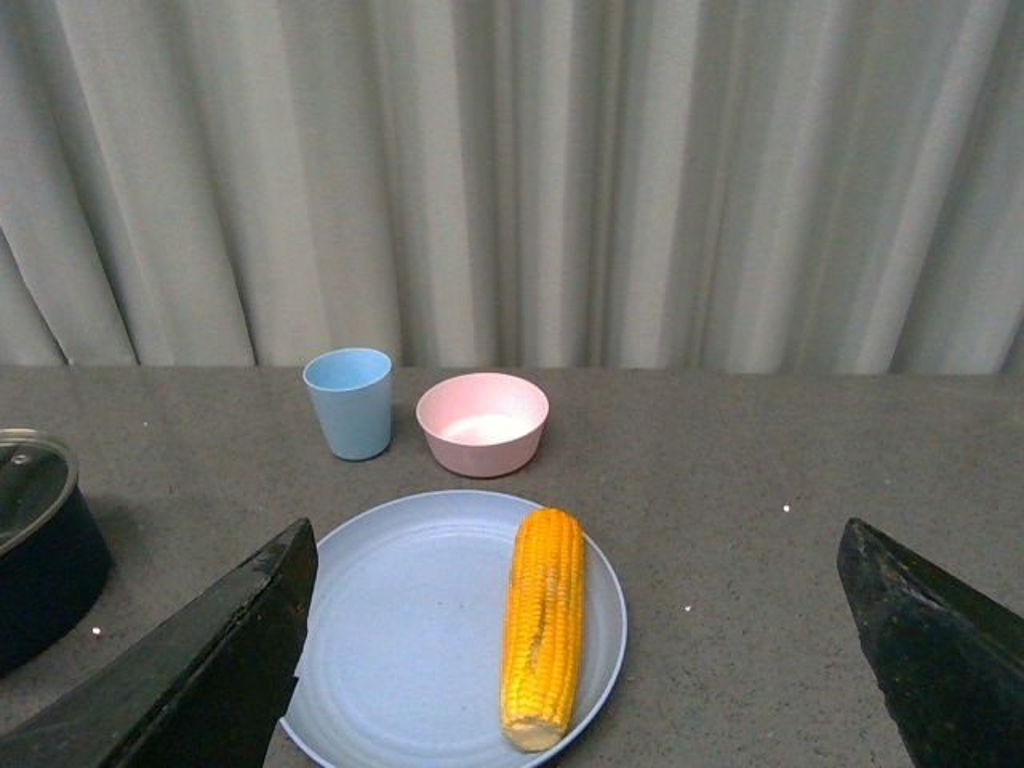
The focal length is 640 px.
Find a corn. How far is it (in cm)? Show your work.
Pixel: (541, 648)
Endpoints: (504, 627), (581, 633)
Size in pixels = sqrt((581 - 504)^2 + (633 - 627)^2) = 77 px
Real size: about 4.5 cm
Distance from the camera = focal length * real size / size in pixels = 640 * 4.5 / 77 = 37.4 cm
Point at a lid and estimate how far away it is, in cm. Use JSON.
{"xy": [37, 460], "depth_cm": 47.1}
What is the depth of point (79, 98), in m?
0.615
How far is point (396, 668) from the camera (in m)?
0.394
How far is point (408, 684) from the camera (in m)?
0.384
